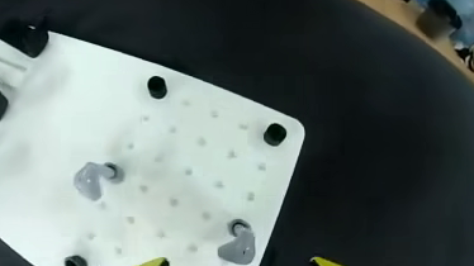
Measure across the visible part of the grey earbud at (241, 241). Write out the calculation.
True size ≈ 1.8 cm
Edges: (231, 261), (250, 228)
Size in pixels = √((250 - 231)² + (261 - 228)²) = 38 px
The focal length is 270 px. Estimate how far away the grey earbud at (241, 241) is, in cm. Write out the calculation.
Depth = focal length · true size / size in pixels = 270 · 1.8 / 38 = 12.8 cm
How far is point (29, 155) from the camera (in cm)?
13.8
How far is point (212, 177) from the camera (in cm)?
15.9
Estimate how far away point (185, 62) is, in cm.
18.0
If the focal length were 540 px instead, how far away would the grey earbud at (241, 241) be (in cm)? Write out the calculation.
Depth = focal length · true size / size in pixels = 540 · 1.8 / 38 = 25.6 cm
